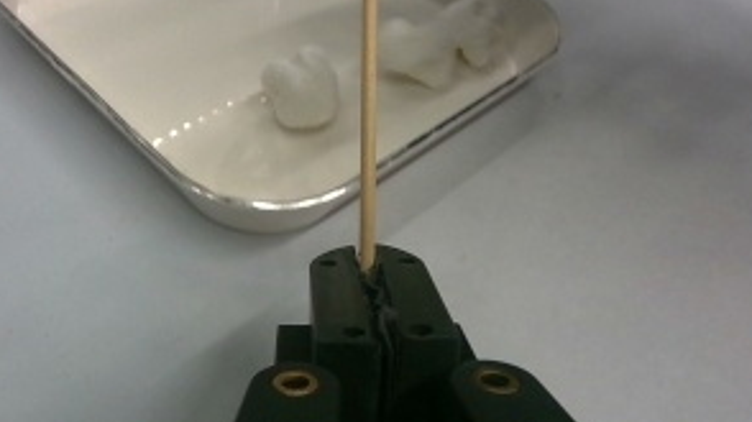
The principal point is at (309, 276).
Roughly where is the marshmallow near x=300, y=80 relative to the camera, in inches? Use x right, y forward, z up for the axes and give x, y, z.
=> (-0.1, 6.5, 2.3)
